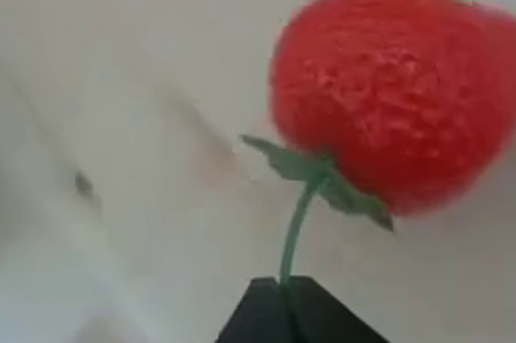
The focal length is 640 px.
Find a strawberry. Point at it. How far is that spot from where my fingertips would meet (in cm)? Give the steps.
Where the fingertips would meet: at (281, 301), depth ≈ 10.9 cm
Strawberry: at (407, 90), depth ≈ 9.0 cm
Ahead = object depth - fingertip depth = 9.0 - 10.9 = -1.9 cm
Right of the fingertips ≈ 1.6 cm
Down from the fingertips ≈ -3.3 cm
Straight-line distance = sqrt(ahead^2 + right^2 + down^2) = sqrt((-1.9)^2 + 1.6^2 + (-3.3)^2) = 4.1 cm
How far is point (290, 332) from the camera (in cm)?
8.3
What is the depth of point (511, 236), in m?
0.121
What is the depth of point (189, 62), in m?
0.139
